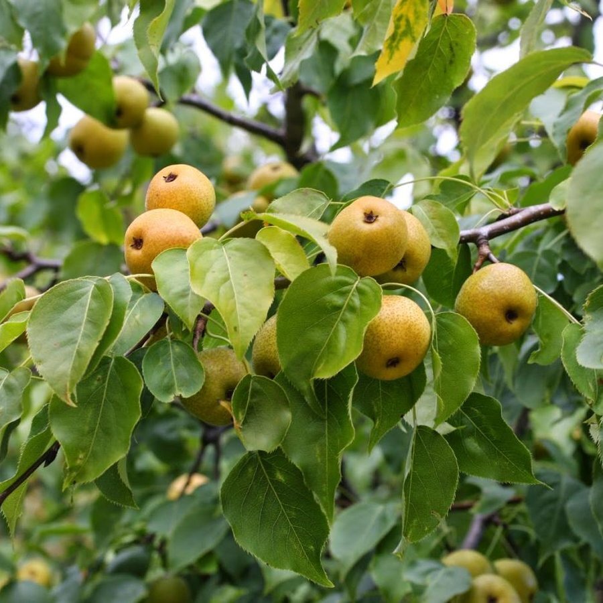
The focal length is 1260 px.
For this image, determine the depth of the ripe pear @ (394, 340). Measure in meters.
~0.724 m
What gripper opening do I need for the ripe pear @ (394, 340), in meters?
~0.050 m
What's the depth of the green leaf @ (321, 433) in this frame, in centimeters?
~73.1 cm
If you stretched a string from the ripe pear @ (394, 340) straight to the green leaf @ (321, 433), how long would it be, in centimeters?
~6.9 cm
